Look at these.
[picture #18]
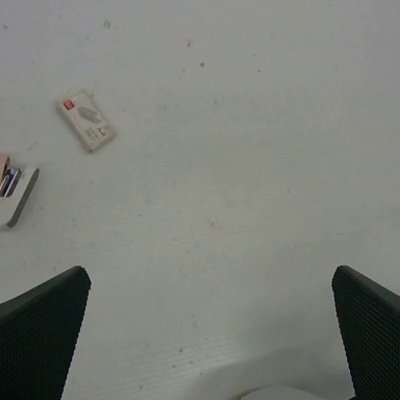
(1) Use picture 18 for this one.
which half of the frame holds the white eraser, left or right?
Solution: left
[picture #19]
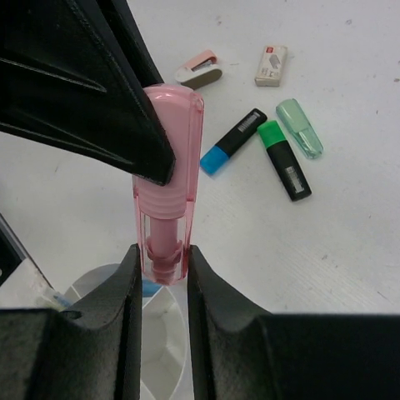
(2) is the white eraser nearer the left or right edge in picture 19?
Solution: right
